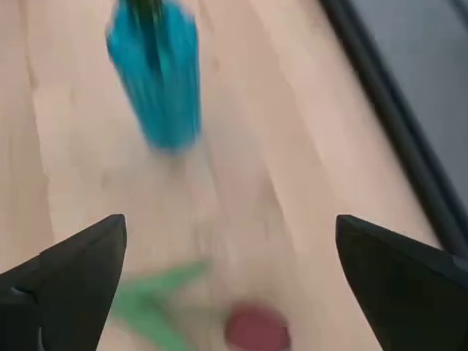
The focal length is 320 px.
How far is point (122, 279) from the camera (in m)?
0.253
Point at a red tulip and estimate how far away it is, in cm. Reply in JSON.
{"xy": [256, 327], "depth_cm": 22.0}
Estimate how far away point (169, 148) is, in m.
0.277
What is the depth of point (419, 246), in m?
0.081
